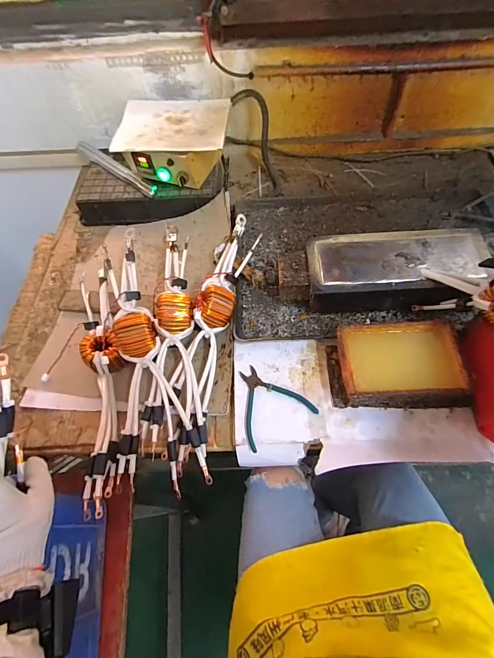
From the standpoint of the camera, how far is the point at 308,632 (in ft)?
1.256

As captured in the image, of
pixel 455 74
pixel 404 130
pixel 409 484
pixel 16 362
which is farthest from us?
pixel 404 130

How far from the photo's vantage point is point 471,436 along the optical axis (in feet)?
1.663

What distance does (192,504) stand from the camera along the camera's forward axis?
1.132 m

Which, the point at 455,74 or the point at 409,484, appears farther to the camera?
the point at 455,74

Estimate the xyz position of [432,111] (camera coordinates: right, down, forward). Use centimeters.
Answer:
(50.2, -58.5, 86.3)

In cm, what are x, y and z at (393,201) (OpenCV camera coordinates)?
(36.7, -31.5, 79.5)

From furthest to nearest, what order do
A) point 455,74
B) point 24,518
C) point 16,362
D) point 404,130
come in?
point 404,130
point 455,74
point 16,362
point 24,518

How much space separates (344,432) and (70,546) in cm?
45.7

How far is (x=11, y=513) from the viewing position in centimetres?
39.1

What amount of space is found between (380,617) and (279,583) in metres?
0.138

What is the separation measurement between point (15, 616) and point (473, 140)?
1.334 meters

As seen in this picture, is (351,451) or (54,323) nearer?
(351,451)

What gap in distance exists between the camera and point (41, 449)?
23.83 inches

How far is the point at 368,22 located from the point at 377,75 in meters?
0.103

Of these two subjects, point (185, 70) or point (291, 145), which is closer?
point (185, 70)

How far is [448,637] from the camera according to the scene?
37.9 centimetres

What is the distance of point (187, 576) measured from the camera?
104.8 cm

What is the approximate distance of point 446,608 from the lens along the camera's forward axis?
408 mm

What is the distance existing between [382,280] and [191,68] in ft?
2.258

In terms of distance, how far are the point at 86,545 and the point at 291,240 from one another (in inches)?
27.64

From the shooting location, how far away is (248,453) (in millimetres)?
537

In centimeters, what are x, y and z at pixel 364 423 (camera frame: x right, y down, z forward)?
(20.2, 16.1, 53.5)
